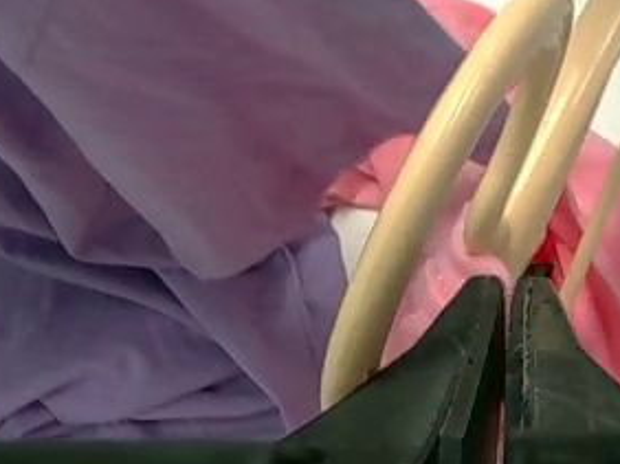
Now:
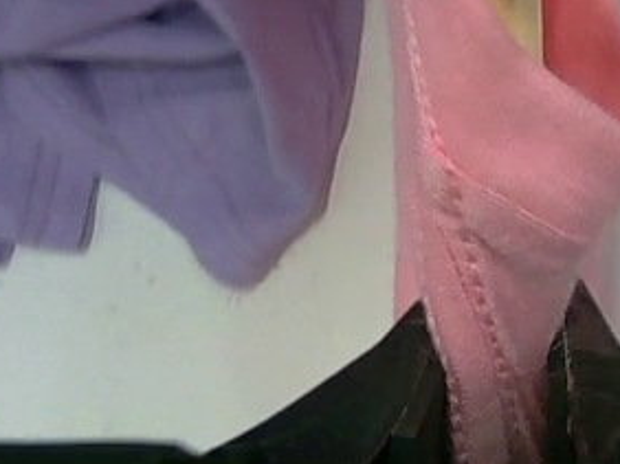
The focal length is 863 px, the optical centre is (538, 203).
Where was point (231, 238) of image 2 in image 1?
out of view
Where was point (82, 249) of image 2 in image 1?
out of view
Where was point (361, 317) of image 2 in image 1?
out of view
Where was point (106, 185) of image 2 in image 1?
out of view
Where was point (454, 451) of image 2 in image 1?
on the gripper
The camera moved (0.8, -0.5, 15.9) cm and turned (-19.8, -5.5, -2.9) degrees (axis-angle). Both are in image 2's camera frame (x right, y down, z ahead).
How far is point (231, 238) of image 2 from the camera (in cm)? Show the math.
Same point in image 1: out of view, so can't triangulate
Estimated depth ≈ 29.6 cm
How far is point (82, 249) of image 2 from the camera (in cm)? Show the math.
Same point in image 1: out of view, so can't triangulate
Estimated depth ≈ 31.0 cm
